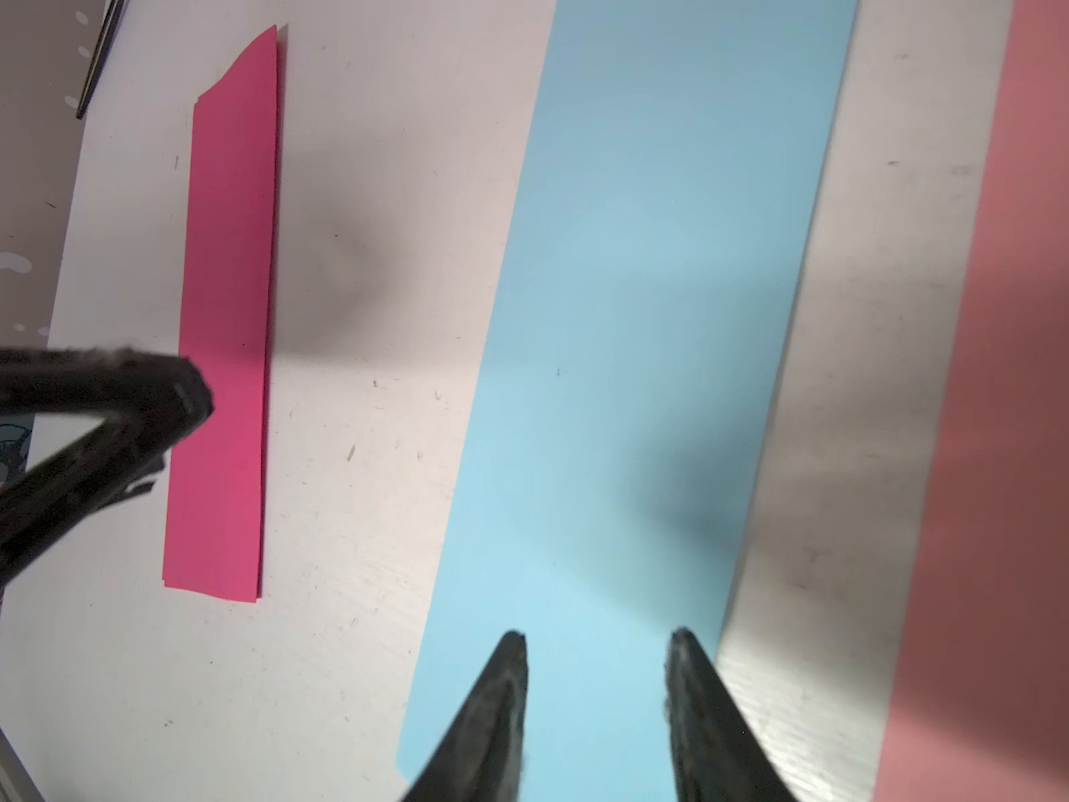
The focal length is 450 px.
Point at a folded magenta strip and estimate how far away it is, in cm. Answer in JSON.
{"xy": [224, 347], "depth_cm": 26.0}
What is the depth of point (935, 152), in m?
0.12
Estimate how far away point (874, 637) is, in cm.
11.1
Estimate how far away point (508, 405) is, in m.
0.17
